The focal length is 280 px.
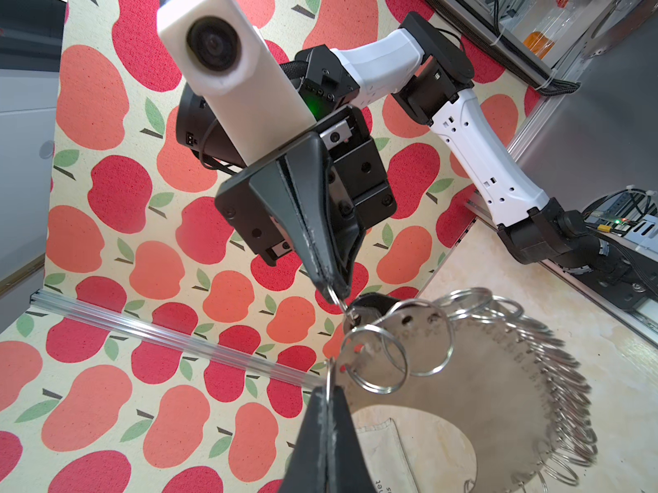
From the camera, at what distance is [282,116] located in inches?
6.28

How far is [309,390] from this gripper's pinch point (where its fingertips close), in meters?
0.971

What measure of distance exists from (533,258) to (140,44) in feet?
2.583

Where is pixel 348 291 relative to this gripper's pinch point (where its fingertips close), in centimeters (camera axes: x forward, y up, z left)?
(1.9, 3.2, -1.0)

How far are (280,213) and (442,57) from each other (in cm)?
37.2

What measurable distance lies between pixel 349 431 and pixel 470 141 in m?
0.435

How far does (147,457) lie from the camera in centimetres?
63.4

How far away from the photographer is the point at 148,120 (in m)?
0.588

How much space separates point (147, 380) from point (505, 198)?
3.017 ft

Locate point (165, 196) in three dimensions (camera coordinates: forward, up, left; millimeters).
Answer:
(664, 113, 396)

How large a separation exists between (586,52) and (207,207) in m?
0.899

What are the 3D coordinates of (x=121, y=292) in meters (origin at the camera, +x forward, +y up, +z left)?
(0.777, -0.121, 0.587)

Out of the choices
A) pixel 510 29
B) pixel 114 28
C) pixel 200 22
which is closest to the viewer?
pixel 200 22

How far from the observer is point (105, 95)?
0.561m

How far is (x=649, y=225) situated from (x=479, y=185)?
0.759 ft

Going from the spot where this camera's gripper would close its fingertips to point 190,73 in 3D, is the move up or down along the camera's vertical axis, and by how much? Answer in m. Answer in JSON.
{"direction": "up", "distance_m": 0.117}

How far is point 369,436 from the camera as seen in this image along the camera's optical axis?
2.211ft

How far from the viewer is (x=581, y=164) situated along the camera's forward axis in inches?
19.85

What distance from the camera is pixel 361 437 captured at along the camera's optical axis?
67.6 cm

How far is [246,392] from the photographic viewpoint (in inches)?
33.64

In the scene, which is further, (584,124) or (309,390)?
(309,390)

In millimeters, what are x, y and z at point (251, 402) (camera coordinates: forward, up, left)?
(841, -440, 234)

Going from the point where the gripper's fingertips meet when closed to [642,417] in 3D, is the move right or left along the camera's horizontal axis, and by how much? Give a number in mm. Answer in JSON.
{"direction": "right", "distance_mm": 376}

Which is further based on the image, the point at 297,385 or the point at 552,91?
the point at 297,385

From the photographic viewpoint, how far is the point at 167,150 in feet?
2.025

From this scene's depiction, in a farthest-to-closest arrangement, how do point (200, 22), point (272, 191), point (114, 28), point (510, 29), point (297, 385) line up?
point (297, 385)
point (510, 29)
point (114, 28)
point (272, 191)
point (200, 22)
